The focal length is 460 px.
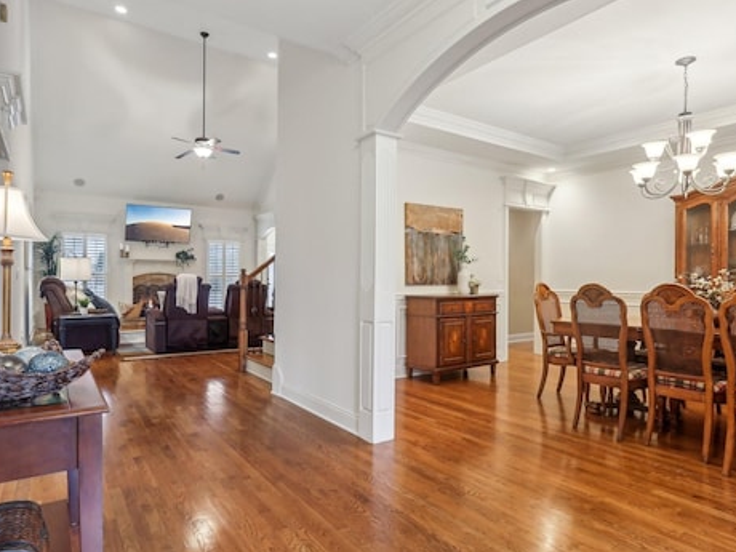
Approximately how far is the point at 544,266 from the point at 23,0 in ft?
23.7

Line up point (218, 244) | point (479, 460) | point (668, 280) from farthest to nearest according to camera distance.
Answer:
point (218, 244) > point (668, 280) > point (479, 460)

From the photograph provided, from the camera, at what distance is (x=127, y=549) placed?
74.5 inches

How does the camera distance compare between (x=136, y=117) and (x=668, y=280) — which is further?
(x=136, y=117)

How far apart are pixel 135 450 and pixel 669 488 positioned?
10.6ft

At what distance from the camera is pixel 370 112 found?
11.0ft

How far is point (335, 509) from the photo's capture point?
2.27 m

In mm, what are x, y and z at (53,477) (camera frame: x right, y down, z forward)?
(-1843, 1179, 2587)

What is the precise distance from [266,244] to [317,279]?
8387mm

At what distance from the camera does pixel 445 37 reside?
8.95 ft

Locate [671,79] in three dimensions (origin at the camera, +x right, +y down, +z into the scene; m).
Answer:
(2.70, -1.76, 4.27)

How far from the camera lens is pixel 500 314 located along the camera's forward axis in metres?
6.55

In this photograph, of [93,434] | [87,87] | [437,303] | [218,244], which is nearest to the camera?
[93,434]

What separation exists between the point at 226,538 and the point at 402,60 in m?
2.91

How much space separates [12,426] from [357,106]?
2978mm

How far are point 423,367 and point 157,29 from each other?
588cm

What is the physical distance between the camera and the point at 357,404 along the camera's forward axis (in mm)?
3414

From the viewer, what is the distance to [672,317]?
10.0 feet

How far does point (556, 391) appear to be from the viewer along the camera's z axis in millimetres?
4741

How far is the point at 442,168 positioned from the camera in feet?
19.7

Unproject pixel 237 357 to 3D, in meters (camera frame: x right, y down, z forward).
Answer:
(-1.86, 1.16, 6.40)

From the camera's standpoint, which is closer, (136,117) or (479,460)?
(479,460)
